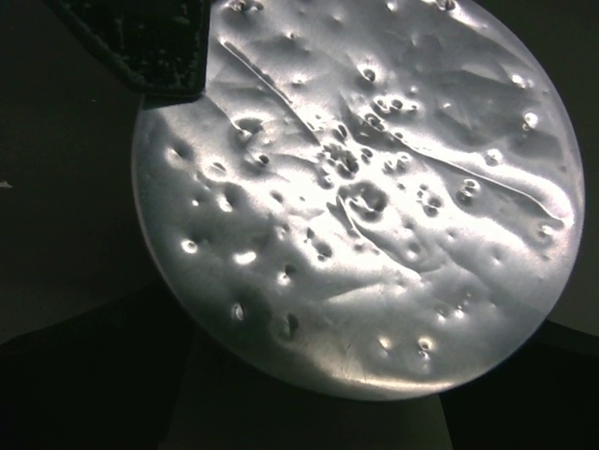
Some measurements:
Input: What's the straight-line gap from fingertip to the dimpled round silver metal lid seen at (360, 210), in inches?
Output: 3.5
